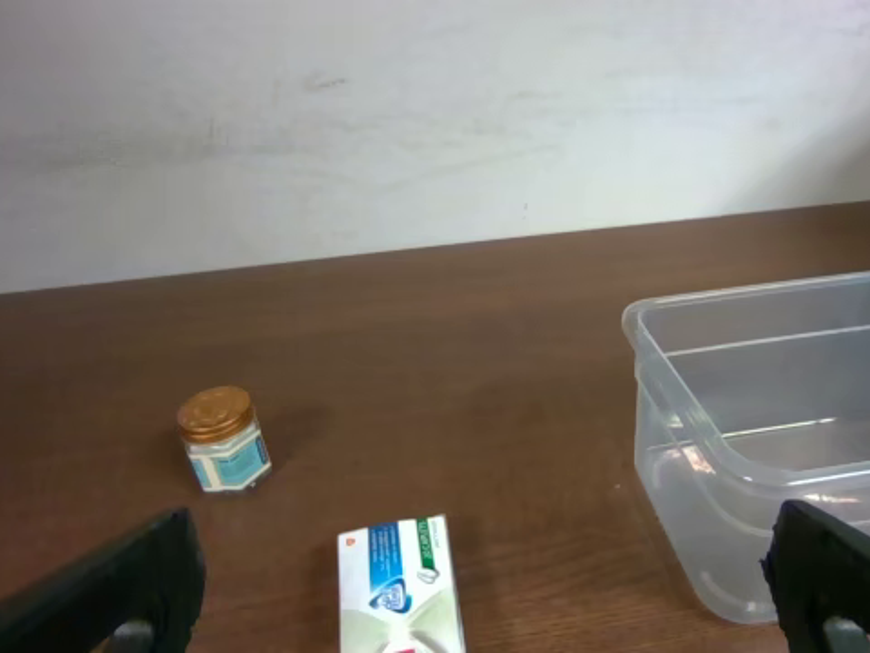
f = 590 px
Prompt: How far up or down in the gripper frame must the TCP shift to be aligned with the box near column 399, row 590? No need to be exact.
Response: The up/down move of the end effector in its own frame that lines it up with the box near column 399, row 590 is 137 mm down.

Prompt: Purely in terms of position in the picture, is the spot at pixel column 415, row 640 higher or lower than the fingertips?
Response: In the picture, the spot at pixel column 415, row 640 appears lower than the fingertips.

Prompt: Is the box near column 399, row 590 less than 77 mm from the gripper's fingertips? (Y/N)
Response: N

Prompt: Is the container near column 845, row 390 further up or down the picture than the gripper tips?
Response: The container near column 845, row 390 is further up in the picture.

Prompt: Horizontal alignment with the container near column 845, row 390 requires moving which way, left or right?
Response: From what I can see, right.

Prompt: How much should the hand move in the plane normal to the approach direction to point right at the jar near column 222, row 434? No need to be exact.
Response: In the tool frame, pointing the fingers straight at the jar near column 222, row 434 calls for a shift of 146 mm left and 119 mm down.

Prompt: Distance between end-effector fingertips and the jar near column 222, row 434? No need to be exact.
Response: I'd put it at 267 mm.

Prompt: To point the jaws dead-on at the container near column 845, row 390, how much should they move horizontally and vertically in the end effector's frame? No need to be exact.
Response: Move the gripper 210 mm right and 114 mm down.

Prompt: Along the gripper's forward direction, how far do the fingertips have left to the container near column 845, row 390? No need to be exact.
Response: Around 226 mm forward.

